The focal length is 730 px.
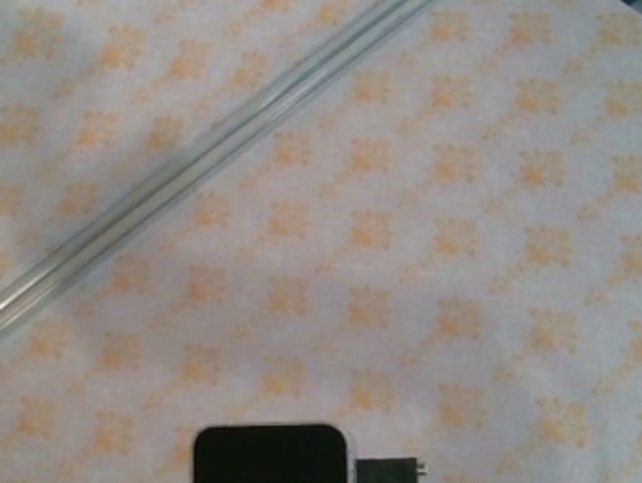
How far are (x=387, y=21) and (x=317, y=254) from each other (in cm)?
31.0

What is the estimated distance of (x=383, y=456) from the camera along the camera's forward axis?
2.407 feet

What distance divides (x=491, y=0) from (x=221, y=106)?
14.29 inches

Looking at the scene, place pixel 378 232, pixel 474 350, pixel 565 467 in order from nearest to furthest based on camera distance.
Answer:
pixel 565 467
pixel 474 350
pixel 378 232

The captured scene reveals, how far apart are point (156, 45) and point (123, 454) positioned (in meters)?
0.426

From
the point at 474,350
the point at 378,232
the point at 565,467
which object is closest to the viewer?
the point at 565,467

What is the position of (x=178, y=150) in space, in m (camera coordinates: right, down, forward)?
(-0.169, -0.107, 0.861)

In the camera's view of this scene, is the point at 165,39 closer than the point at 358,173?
Yes

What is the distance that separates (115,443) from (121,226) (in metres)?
0.251

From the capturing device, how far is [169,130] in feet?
2.709

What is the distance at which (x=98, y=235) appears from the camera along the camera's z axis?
834 millimetres

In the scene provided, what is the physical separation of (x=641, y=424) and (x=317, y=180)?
424 mm

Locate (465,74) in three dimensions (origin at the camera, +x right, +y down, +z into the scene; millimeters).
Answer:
(168, -195, 917)

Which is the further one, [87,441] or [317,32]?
[317,32]

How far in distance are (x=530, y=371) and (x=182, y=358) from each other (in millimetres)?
365

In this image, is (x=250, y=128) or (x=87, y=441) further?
(x=250, y=128)

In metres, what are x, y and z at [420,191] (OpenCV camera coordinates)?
(0.110, -0.055, 0.855)

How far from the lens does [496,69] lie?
3.009 feet

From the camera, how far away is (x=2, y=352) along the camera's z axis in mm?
810

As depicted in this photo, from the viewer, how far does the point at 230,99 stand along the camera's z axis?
86.2 cm

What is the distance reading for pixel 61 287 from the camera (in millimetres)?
827

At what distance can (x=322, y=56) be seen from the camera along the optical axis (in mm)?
917

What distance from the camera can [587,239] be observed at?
81.7cm
